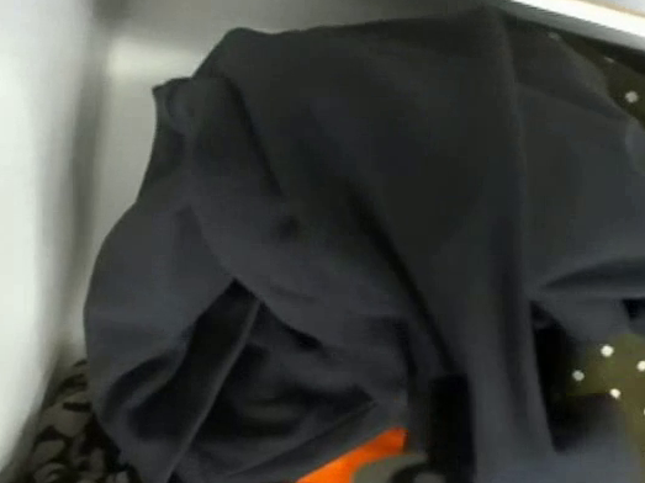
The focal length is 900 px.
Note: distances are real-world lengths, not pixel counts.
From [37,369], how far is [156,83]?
0.359 feet

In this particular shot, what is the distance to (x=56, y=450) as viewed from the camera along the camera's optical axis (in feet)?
1.10

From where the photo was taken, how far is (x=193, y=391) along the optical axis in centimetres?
26.4

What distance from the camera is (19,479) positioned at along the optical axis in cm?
32.8

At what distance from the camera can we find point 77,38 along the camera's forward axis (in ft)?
0.98

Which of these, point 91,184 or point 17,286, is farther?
point 91,184

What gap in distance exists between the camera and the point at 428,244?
0.19 m

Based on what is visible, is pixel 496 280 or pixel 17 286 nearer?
pixel 496 280

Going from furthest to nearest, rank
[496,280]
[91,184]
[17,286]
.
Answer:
[91,184] > [17,286] > [496,280]

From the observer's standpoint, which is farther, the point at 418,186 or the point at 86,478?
the point at 86,478

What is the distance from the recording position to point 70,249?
33.8 centimetres

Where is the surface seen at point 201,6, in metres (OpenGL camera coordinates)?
(-0.040, 0.080, -0.326)

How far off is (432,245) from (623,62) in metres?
0.16

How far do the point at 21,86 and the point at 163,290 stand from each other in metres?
0.06

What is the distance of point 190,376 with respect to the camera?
265 millimetres

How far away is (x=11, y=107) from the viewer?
0.797 feet

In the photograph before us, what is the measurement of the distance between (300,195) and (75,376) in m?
0.18

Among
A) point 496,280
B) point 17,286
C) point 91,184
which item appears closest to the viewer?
point 496,280

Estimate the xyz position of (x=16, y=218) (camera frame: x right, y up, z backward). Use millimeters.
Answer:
(-85, 6, -269)

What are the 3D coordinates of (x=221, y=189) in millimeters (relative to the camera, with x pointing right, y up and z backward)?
(-22, 12, -211)

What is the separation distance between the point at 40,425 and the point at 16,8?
0.17 metres

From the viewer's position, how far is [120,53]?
33.2 centimetres

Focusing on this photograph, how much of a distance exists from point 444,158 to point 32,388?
19.8 centimetres
